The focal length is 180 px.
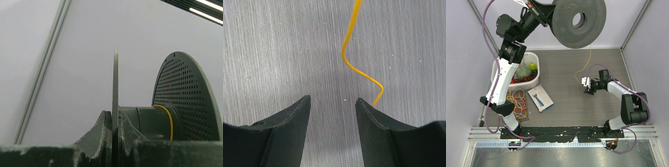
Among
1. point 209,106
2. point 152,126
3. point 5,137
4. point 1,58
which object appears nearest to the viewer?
point 209,106

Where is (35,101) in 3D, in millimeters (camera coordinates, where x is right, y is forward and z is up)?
(-370, 885, -86)

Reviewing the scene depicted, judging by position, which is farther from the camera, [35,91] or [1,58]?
[35,91]

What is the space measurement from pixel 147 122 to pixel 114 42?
62.4 cm

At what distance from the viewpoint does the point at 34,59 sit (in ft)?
2.618

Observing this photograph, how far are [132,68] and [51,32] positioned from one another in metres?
0.386

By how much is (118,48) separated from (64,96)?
1.100ft

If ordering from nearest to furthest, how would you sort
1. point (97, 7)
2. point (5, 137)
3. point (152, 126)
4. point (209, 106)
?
point (209, 106) < point (152, 126) < point (97, 7) < point (5, 137)

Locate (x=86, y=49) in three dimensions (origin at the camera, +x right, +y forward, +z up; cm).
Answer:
(-10.7, 80.5, 14.9)

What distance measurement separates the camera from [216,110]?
125 mm

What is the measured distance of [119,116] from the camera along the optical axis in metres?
0.124

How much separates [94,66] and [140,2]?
1.043 feet

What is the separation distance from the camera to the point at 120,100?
785 mm

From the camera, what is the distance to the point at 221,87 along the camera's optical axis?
0.671 meters

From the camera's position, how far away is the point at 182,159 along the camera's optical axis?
0.103 ft

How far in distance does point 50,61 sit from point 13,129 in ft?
1.250

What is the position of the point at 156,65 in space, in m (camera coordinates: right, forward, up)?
(0.181, 0.735, 0.075)

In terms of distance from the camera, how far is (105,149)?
0.239 ft

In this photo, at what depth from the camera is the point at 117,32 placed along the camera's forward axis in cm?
76.4

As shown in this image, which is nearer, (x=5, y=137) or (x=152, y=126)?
(x=152, y=126)

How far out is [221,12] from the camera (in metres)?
2.988

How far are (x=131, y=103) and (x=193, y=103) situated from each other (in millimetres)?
627

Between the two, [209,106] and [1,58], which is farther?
[1,58]
